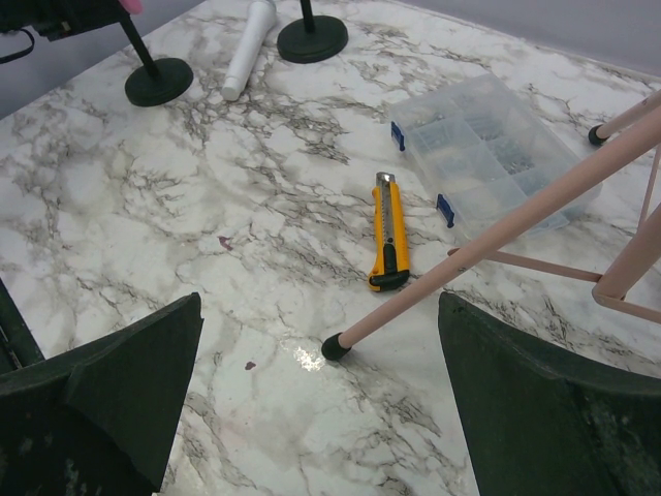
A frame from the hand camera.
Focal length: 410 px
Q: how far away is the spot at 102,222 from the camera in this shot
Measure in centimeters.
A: ~49.4cm
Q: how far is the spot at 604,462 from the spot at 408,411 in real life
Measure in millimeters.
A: ~281mm
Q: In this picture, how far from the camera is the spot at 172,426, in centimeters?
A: ~12.3cm
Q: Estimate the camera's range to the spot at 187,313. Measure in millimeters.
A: ~136mm
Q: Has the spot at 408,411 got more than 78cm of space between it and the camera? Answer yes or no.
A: No
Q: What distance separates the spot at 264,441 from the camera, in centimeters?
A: ~32.7cm
